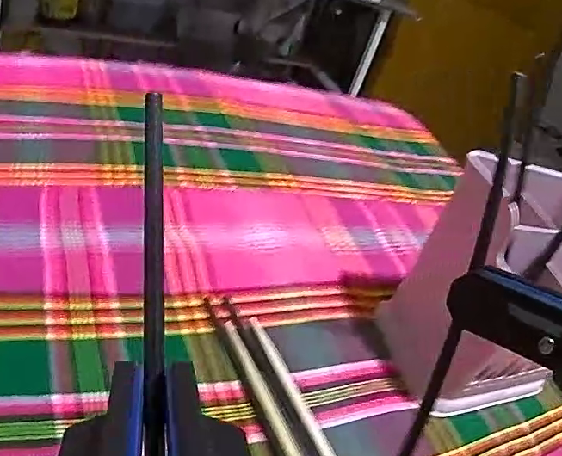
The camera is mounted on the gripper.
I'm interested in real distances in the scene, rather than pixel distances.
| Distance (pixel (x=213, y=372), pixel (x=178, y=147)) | 22.7 centimeters. |
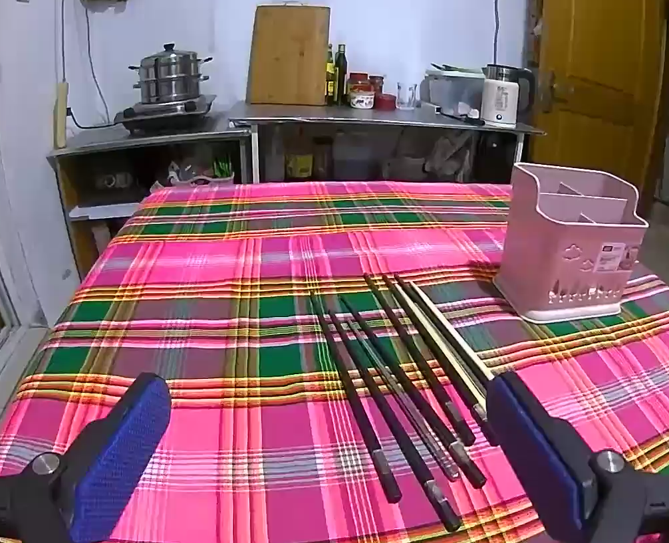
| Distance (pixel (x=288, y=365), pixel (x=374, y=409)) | 8.1 centimeters. |
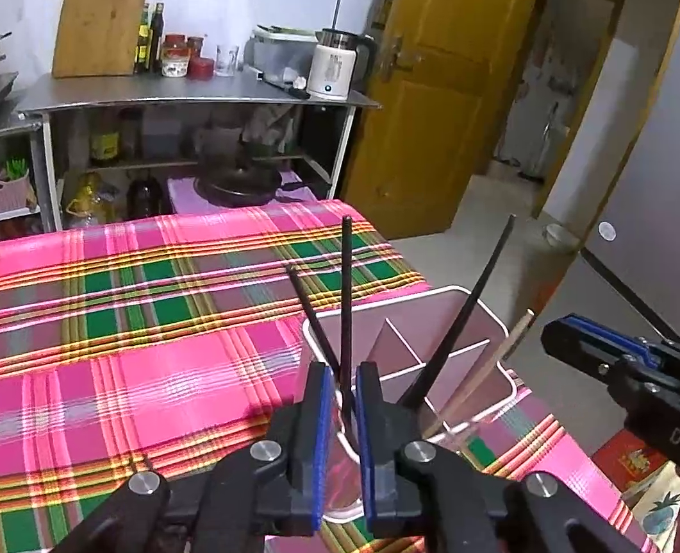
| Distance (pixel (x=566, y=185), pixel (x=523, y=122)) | 103.6 centimeters. |
